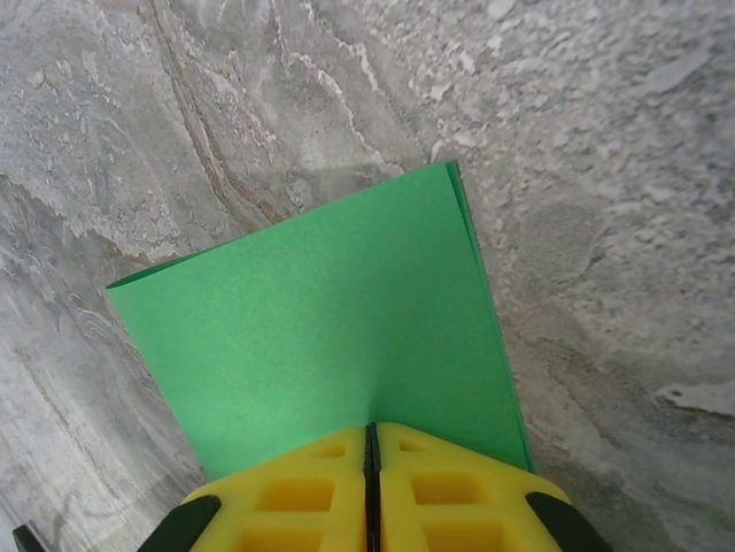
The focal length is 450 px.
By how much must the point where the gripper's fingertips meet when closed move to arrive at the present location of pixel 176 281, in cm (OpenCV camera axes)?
(-4.7, -3.4, 1.3)

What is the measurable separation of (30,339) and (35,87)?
0.156 metres

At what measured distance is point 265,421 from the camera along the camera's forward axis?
10.6cm

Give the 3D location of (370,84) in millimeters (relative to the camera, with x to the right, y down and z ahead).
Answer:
(0, -32, 74)

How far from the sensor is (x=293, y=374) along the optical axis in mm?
97

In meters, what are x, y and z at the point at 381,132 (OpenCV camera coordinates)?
(0.002, -0.024, 0.075)

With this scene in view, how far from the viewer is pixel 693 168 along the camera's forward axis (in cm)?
5.1

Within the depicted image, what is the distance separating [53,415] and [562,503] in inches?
11.65

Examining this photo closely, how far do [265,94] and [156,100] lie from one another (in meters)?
0.042

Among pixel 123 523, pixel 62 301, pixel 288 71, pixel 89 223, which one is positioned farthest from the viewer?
pixel 123 523

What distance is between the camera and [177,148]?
0.113 meters

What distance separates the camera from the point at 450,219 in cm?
7.0

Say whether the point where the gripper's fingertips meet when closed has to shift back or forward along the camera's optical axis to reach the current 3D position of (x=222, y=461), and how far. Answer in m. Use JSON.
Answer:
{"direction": "forward", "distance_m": 0.027}

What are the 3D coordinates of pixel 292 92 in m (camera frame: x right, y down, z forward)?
(-0.015, -0.035, 0.085)

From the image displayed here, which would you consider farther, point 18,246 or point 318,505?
point 18,246

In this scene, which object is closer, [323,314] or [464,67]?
[464,67]

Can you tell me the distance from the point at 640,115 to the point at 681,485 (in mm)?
49

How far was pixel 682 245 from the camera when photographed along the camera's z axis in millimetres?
53

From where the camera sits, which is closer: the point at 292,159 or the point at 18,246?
the point at 292,159

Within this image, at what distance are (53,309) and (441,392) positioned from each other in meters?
0.207

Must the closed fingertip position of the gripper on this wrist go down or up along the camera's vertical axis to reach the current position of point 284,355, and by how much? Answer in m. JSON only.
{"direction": "up", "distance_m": 0.018}

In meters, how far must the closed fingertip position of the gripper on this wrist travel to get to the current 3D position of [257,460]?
0.037

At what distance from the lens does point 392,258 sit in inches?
3.06

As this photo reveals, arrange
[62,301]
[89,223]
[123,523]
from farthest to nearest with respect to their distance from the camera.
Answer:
[123,523] → [62,301] → [89,223]

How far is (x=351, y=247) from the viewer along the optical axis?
81mm

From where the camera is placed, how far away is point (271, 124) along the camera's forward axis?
0.091 metres

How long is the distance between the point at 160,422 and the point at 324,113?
138mm
